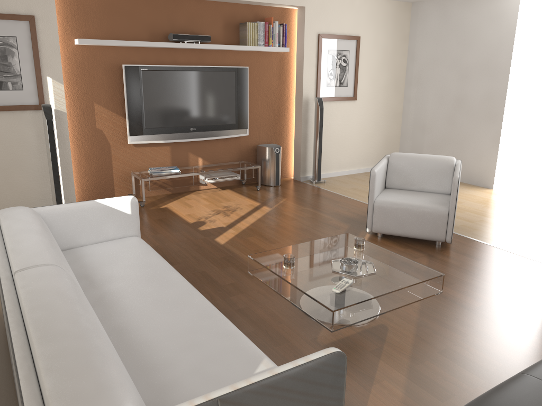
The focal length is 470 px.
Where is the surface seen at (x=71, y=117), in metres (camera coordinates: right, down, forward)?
(-2.17, -0.93, 5.10)

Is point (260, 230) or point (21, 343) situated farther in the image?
point (260, 230)

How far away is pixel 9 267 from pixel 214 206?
10.8ft

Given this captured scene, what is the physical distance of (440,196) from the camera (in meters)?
4.48

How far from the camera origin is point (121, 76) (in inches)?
208

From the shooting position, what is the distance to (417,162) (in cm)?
468

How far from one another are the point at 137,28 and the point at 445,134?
4443 mm

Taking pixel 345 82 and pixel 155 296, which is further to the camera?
pixel 345 82

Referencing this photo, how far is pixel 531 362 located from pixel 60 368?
2.38 meters

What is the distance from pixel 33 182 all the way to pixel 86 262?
243cm

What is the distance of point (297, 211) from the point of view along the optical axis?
5.22 meters

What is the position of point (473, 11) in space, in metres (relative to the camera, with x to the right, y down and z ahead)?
(2.68, -2.53, 6.21)

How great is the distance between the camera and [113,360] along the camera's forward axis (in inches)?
55.1

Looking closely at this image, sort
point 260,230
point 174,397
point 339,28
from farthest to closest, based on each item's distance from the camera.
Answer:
point 339,28, point 260,230, point 174,397

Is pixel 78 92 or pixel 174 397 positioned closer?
pixel 174 397

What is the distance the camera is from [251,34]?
5810mm

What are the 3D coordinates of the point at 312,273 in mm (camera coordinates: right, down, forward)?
(258, 436, 2919)

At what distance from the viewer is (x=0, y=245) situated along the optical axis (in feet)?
7.66

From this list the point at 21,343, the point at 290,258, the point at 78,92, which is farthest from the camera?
the point at 78,92

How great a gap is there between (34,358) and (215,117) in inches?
188

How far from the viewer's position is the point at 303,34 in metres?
6.16

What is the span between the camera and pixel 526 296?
330 centimetres

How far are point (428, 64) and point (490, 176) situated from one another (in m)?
1.90
